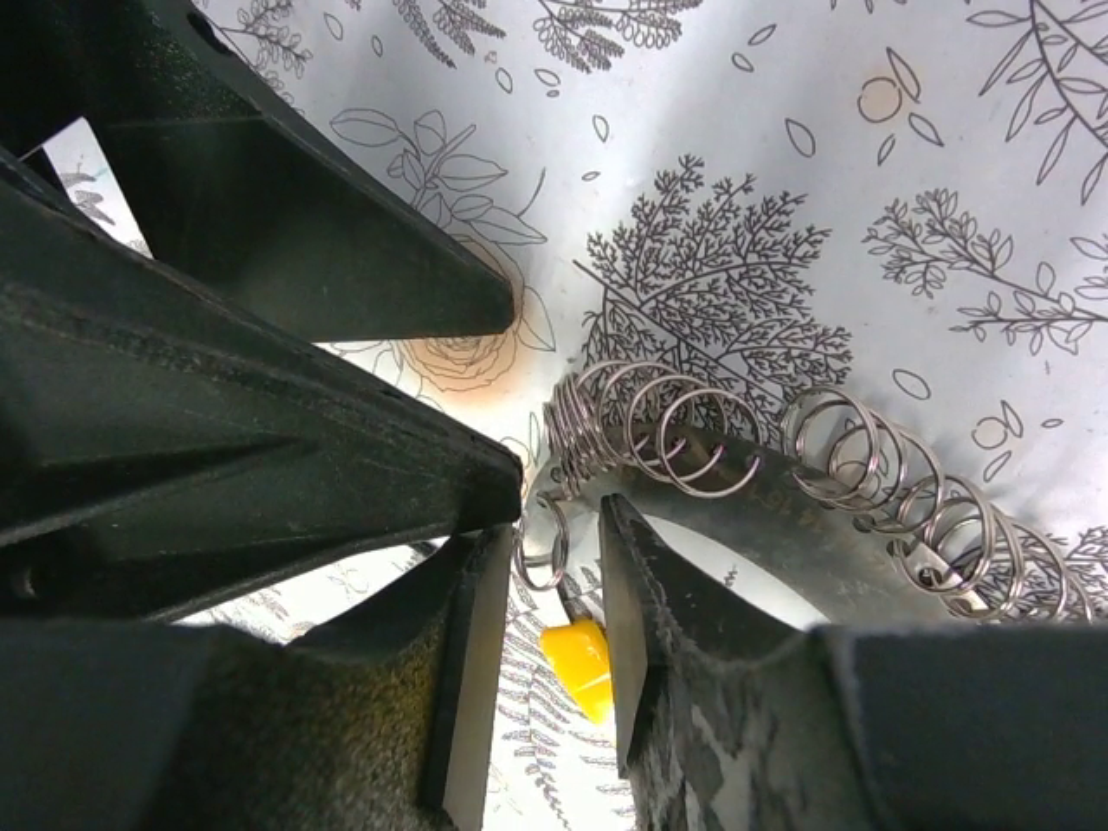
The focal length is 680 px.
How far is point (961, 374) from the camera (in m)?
0.12
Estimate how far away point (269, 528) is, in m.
0.10
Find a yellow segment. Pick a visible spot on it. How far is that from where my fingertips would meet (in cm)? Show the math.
Where the fingertips would meet: pixel (557, 508), depth ≈ 14.9 cm
Yellow segment: pixel (575, 648), depth ≈ 17.2 cm
Forward = object depth - fingertip depth = 17.2 - 14.9 = 2.3 cm
Right of the fingertips ≈ 0.5 cm
Down from the fingertips ≈ 3.9 cm
Total distance = sqrt(forward^2 + right^2 + down^2) = sqrt(2.3^2 + 0.5^2 + 3.9^2) = 4.6 cm
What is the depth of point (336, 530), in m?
0.11
